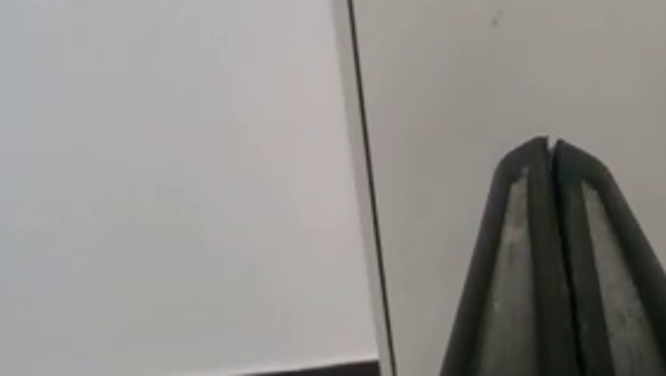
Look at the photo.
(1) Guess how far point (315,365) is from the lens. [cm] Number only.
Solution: 124.8
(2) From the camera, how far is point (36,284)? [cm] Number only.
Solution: 113.1
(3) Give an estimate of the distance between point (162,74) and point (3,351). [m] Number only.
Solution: 0.556
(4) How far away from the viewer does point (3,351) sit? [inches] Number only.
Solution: 48.2
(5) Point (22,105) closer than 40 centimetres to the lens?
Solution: no
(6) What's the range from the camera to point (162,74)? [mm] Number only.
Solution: 913
